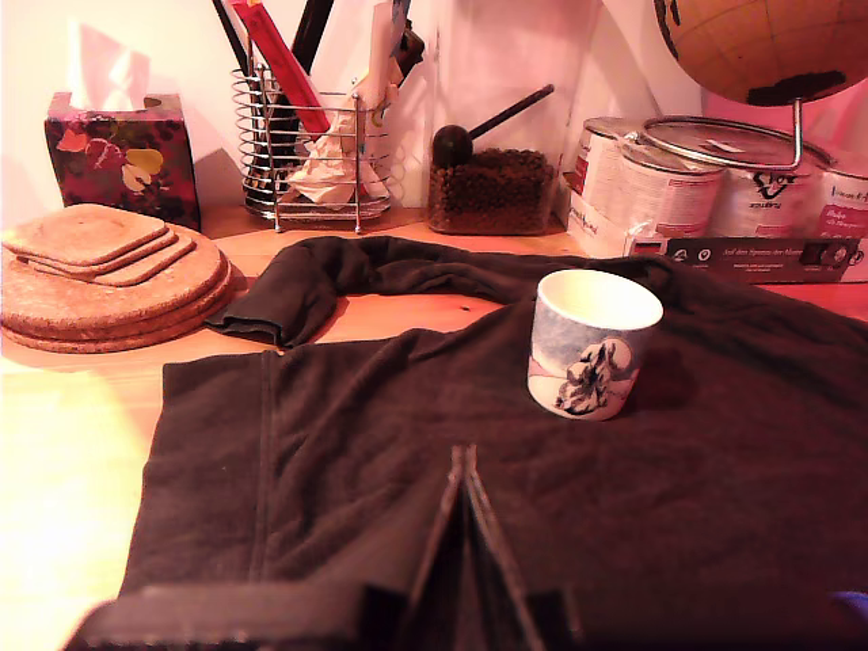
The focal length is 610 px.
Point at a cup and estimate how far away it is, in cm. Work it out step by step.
Position in the image: (564, 373)
Edge pixels: (585, 418), (603, 273)
Apparent size = √((603 - 585)² + (418 - 273)²) = 146 px
True size ≈ 9.6 cm
Distance from the camera = focal length · true size / apparent size = 610 · 9.6 / 146 = 40.1 cm
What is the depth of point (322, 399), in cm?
39.2
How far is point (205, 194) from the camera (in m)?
0.694
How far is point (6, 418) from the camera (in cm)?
37.2
